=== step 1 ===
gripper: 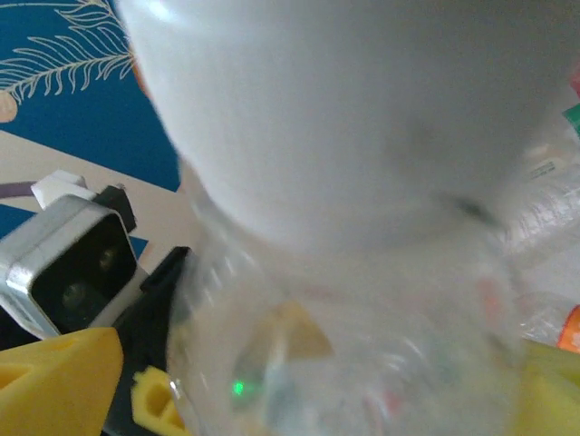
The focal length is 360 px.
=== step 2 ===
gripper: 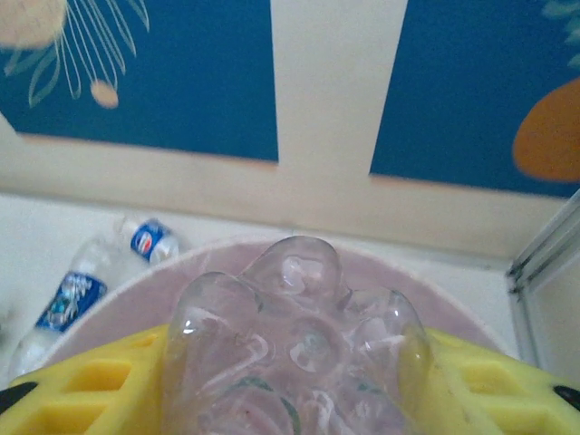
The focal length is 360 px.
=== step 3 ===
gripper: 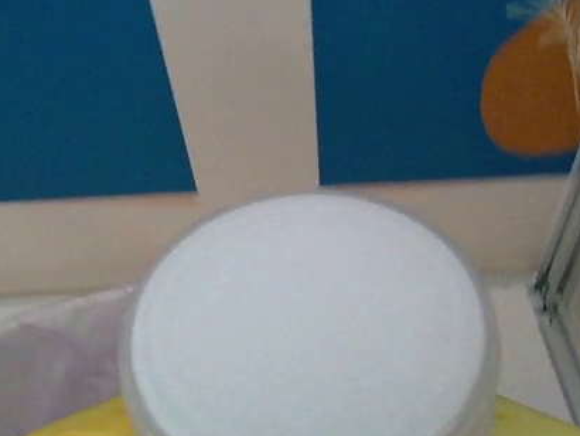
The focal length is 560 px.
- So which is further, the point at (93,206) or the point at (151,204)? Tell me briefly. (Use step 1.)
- That would be the point at (151,204).
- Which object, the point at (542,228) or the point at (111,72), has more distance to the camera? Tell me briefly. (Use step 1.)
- It would be the point at (111,72).
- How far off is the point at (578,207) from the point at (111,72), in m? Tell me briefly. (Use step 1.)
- About 0.640 metres, straight-line.
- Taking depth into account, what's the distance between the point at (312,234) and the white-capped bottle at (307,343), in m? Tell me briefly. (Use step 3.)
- About 0.015 metres apart.
